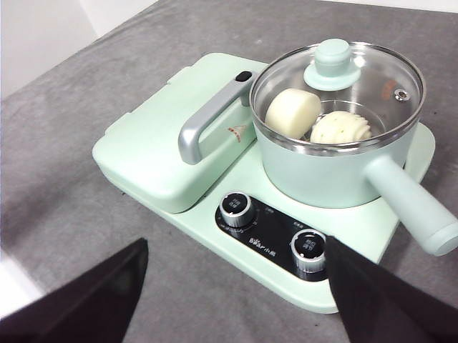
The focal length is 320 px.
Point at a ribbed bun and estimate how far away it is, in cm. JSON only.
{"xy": [341, 128], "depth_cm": 31.0}
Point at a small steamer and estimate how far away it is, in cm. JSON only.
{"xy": [336, 168], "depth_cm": 27.9}
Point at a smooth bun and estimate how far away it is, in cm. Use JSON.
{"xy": [293, 111], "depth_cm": 33.1}
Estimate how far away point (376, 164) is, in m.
0.272
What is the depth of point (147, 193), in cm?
35.2
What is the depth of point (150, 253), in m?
0.396
